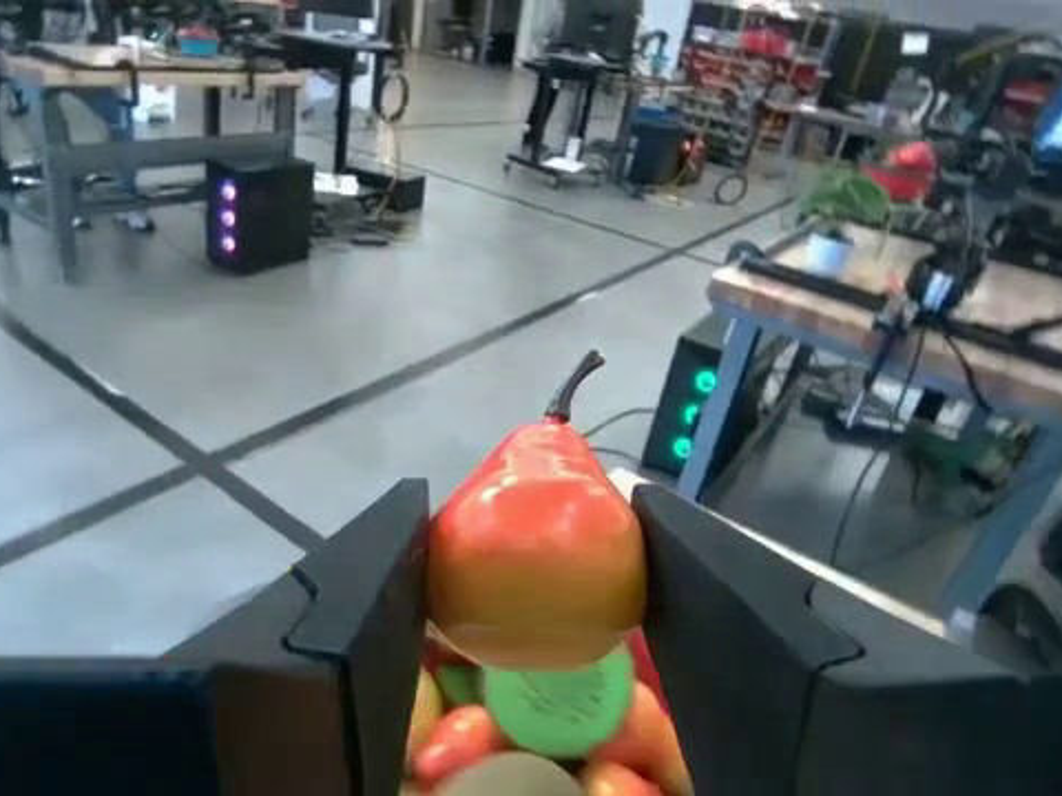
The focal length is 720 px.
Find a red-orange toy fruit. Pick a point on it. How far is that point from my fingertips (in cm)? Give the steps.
Where the fingertips would meet: pixel (535, 529), depth: about 11.0 cm
Red-orange toy fruit: pixel (536, 575), depth: about 8.6 cm
Forward = object depth - fingertip depth = 8.6 - 11.0 = -2.4 cm
Right of the fingertips: about -0.2 cm
Down from the fingertips: about 0.2 cm
Straight-line distance = sqrt(forward^2 + right^2 + down^2) = sqrt((-2.4)^2 + (-0.2)^2 + 0.2^2) = 2.4 cm
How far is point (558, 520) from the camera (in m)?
0.087
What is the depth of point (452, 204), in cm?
478.3
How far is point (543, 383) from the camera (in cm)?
275.1
